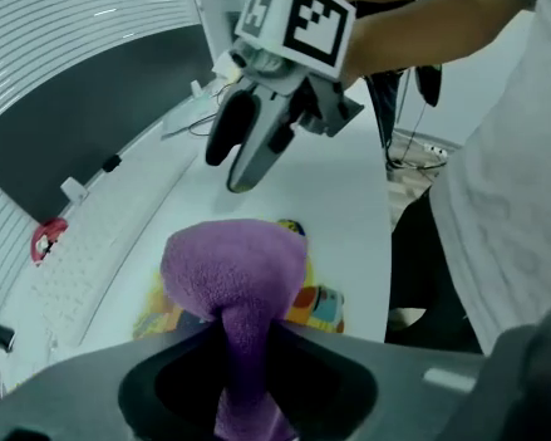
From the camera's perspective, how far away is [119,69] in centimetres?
30.1

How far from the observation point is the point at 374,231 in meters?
0.21

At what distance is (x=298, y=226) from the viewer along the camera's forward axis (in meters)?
0.22

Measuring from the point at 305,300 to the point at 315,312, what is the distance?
0.045 feet

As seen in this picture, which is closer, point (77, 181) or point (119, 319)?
point (119, 319)

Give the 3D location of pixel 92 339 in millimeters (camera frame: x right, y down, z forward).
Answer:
(-210, 142, 135)

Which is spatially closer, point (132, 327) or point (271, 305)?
point (271, 305)

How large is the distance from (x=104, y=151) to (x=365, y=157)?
0.56m

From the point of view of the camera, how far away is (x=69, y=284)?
0.474ft

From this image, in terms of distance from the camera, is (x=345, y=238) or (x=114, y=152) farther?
(x=114, y=152)

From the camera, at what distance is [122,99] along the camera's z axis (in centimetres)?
33.9

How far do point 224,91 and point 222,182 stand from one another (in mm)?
482

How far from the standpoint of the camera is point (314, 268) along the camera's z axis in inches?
7.46

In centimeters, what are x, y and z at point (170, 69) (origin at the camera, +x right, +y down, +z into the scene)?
(-30.9, -48.4, 44.9)

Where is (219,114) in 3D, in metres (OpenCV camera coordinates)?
(-0.064, -0.127, 0.204)

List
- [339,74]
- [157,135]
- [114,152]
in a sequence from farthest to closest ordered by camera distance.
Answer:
[157,135]
[114,152]
[339,74]

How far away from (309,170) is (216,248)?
22.1 cm

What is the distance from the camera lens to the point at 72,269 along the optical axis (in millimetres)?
155

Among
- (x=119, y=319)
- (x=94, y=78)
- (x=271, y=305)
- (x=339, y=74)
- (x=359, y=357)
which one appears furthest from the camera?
(x=94, y=78)

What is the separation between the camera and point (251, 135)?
0.16 metres

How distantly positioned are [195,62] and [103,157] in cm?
48.8

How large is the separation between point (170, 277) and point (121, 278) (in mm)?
168

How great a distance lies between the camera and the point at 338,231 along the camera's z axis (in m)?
0.21
